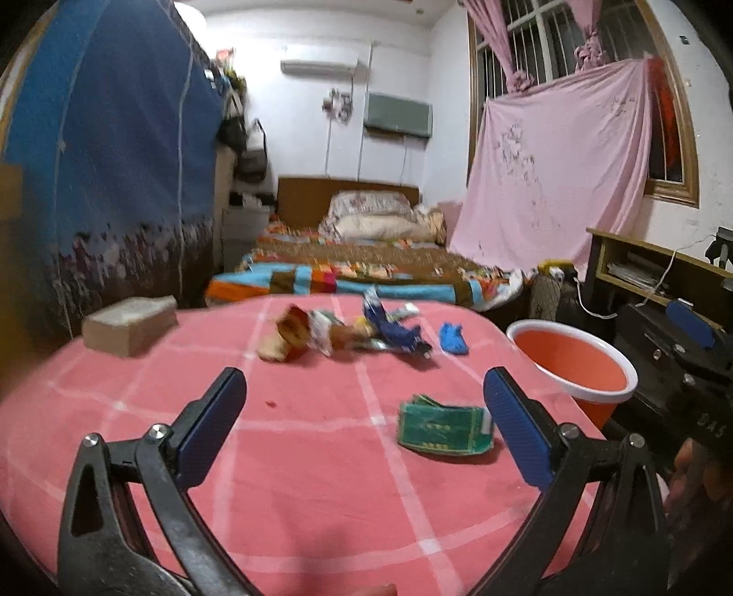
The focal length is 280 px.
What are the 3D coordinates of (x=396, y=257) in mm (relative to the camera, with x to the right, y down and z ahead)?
(191, -191, 1553)

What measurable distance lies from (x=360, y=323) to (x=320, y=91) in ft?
9.459

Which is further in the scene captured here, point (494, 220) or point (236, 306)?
point (494, 220)

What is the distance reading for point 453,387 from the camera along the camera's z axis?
22.3 centimetres

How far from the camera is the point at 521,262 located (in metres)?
1.408

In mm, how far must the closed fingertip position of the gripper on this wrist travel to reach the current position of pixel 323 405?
88

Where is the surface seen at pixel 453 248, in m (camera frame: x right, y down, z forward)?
(0.676, -0.323, 1.977)

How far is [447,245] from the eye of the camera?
7.321 feet

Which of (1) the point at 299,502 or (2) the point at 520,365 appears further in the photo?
(2) the point at 520,365

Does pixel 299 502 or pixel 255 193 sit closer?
pixel 299 502

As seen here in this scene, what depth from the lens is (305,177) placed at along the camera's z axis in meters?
2.470

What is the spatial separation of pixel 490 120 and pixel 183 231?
6.880ft

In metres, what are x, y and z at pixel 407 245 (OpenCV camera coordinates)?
(0.341, -0.345, 2.061)

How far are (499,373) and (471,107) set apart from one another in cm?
239.1

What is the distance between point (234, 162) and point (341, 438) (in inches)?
106.15

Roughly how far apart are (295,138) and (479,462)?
2.863 meters

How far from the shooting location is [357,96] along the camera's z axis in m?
2.372

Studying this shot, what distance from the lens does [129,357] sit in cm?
21.6

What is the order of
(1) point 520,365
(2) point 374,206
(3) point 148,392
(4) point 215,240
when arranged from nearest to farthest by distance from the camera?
(3) point 148,392 → (1) point 520,365 → (4) point 215,240 → (2) point 374,206

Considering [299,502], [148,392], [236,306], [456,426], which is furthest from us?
[236,306]

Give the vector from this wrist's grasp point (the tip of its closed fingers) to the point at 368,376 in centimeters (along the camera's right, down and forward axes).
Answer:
(0.6, 3.8, 10.6)

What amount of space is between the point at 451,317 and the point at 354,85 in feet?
9.570

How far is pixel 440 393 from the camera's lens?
21.4 centimetres

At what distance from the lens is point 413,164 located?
2692 millimetres

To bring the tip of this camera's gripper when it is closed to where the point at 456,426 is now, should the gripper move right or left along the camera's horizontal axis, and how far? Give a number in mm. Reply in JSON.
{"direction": "right", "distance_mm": 58}

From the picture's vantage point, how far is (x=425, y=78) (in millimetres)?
2419

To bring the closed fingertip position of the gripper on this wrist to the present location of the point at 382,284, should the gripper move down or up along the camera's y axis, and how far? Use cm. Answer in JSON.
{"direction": "up", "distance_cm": 5.7}
